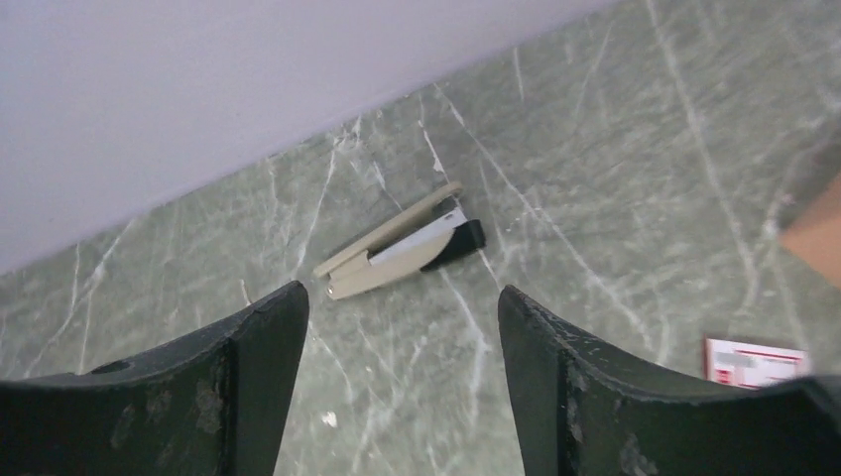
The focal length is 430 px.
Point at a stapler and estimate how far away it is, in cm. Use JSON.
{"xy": [407, 248], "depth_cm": 37.5}
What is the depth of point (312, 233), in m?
0.419
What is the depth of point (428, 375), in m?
0.367
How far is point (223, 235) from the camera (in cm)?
43.3
